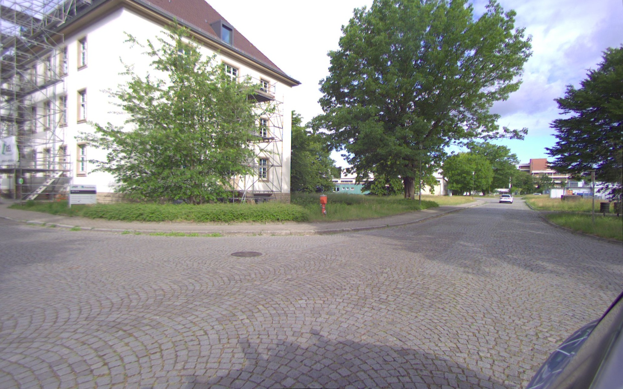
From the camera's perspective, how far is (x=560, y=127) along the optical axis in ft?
68.1

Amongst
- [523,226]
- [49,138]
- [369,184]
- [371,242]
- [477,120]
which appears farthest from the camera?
[369,184]

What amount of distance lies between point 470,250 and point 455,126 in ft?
77.4

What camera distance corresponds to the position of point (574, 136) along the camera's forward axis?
21.8 metres

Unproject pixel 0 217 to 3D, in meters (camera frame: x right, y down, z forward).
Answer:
(-15.06, 1.24, 15.79)

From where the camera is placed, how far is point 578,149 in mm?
18928

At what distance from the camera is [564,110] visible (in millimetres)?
20302

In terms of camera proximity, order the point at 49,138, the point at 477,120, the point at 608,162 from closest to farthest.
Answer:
the point at 608,162, the point at 49,138, the point at 477,120

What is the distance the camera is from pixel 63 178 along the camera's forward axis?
23.3 m

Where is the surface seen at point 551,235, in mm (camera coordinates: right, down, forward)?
(9248, 1624, 12220)

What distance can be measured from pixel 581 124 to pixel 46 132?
36765mm

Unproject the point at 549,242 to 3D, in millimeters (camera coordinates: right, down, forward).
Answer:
(7631, 1564, 10141)

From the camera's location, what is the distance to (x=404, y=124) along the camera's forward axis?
2907 cm

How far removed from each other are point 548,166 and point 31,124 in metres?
39.9

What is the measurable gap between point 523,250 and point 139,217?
13786 millimetres

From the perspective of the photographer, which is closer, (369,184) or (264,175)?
(264,175)

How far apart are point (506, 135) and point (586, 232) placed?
634 inches

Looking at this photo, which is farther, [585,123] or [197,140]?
[585,123]

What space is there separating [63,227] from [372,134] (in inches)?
714

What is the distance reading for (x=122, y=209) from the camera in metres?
14.0

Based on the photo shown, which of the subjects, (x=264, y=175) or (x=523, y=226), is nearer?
(x=523, y=226)

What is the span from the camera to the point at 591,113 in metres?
18.2

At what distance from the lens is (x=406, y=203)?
2592 cm
